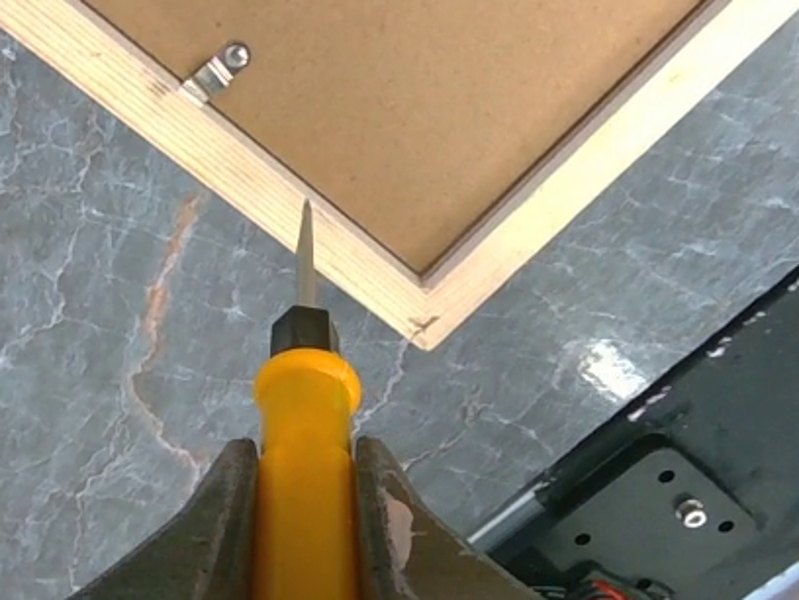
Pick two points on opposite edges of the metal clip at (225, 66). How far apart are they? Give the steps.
Actual size ≈ 2.0 cm
Edges: (191, 97), (248, 46)
Size in pixels = √((248 − 191)² + (97 − 46)²) = 76 px
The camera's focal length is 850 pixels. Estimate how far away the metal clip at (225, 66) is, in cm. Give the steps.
Distance from the camera = focal length × actual size ÷ size in pixels = 850 × 2.0 ÷ 76 = 22.4 cm
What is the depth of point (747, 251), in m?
0.276
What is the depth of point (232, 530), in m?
0.100
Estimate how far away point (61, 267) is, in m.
0.264
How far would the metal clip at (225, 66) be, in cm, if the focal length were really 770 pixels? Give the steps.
Distance from the camera = focal length × actual size ÷ size in pixels = 770 × 2.0 ÷ 76 = 20.3 cm
